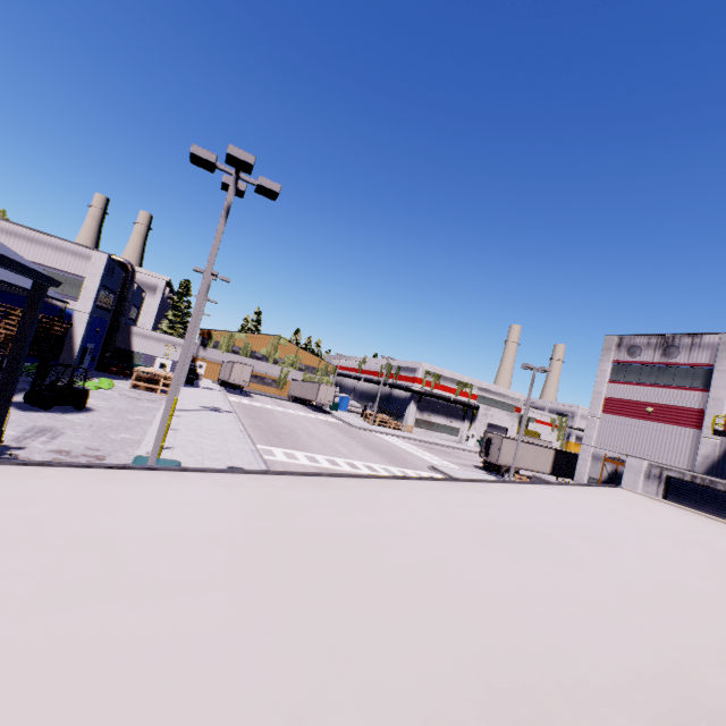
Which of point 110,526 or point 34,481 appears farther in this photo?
point 34,481

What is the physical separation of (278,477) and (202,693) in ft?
6.80

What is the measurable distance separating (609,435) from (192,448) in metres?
31.8

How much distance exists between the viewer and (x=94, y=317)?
31203mm

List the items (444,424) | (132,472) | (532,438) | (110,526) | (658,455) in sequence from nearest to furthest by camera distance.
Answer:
(110,526) → (132,472) → (658,455) → (444,424) → (532,438)

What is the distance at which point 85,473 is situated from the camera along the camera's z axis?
249 centimetres

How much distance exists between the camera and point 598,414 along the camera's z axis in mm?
31578

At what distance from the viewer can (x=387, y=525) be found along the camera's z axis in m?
2.49

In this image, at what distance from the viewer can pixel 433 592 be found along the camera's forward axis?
1784 millimetres

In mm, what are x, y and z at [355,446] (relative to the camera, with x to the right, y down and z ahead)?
(-639, 7228, 31469)

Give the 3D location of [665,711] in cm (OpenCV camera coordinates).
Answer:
(108, 124, 129)

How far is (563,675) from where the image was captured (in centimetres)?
138

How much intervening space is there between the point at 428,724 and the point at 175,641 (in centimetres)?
86

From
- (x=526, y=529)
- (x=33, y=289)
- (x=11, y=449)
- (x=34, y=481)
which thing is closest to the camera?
(x=34, y=481)

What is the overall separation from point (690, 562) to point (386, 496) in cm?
237

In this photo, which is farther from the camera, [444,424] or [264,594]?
[444,424]

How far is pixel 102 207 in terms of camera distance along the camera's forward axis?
231 ft

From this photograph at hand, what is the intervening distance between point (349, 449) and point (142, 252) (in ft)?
226

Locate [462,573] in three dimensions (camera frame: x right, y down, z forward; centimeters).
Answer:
(55, 117, 202)

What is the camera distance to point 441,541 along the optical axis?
2.39 meters

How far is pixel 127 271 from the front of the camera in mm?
35625

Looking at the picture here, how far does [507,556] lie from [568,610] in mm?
517
